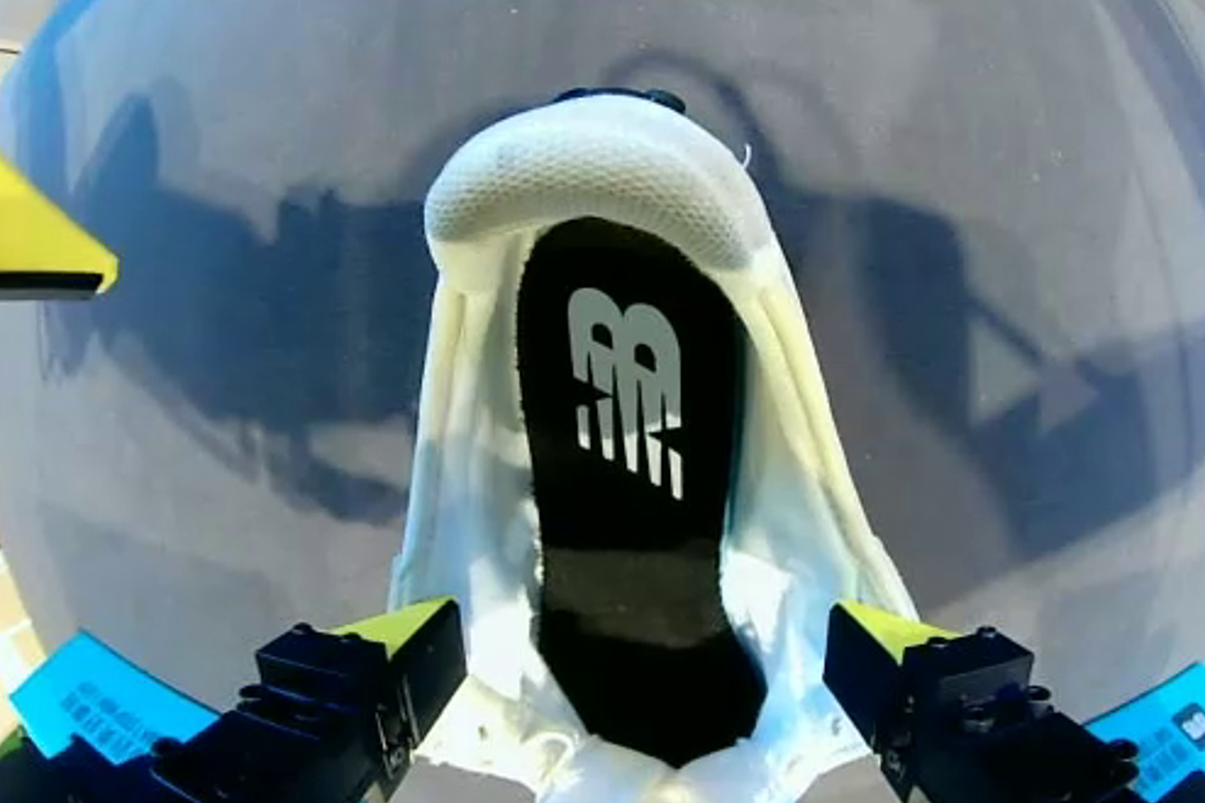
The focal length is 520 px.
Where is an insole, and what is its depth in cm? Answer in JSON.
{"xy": [628, 333], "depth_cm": 13.0}
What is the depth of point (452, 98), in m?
0.154
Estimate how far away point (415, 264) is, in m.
0.168
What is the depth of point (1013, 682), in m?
0.060
